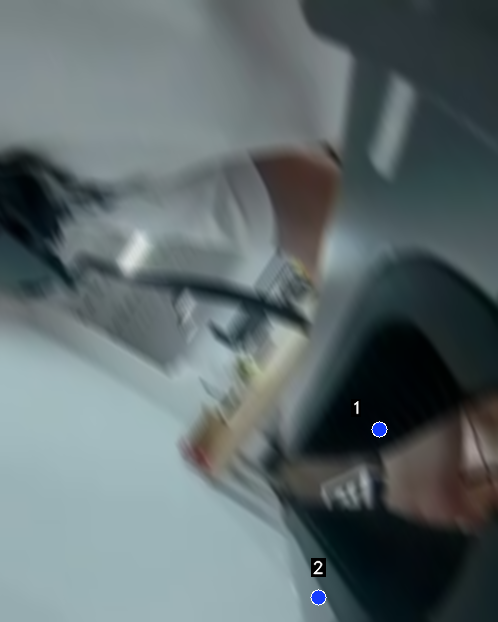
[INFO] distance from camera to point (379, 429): 84 millimetres
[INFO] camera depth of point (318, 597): 55 millimetres
